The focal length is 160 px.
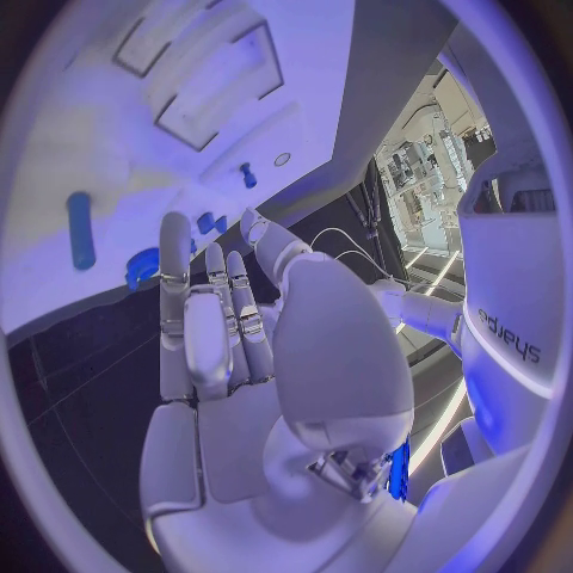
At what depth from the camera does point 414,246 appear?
3.411 metres

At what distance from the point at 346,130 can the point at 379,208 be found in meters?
0.541

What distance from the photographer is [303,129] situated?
141 millimetres

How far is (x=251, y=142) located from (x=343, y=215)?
642 mm

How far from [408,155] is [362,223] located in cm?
328.2

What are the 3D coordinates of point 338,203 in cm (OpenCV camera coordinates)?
(25.9, -29.5, 66.0)

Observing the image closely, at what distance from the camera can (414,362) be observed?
2924 millimetres

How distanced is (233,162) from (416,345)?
4.787 m

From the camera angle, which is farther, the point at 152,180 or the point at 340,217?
the point at 340,217

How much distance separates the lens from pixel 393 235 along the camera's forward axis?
4.268 feet

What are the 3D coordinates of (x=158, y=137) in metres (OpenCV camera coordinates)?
(-0.078, -0.076, 0.068)

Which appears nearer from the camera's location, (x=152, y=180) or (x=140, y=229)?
(x=152, y=180)

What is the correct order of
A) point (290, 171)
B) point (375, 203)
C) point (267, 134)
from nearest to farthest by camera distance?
1. point (267, 134)
2. point (290, 171)
3. point (375, 203)

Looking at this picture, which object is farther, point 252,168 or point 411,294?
point 411,294

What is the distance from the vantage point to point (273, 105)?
0.313ft

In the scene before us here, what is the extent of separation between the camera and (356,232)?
2.203 feet

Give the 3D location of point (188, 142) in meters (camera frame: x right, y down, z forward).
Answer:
(-0.055, -0.069, 0.073)

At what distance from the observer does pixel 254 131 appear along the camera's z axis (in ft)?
0.370

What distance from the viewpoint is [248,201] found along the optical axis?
0.793ft

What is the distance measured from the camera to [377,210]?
597 mm

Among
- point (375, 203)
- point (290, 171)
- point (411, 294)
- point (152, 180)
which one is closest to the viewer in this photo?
point (152, 180)

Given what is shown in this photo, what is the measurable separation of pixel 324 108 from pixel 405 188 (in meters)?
3.879

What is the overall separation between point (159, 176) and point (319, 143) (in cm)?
19.0
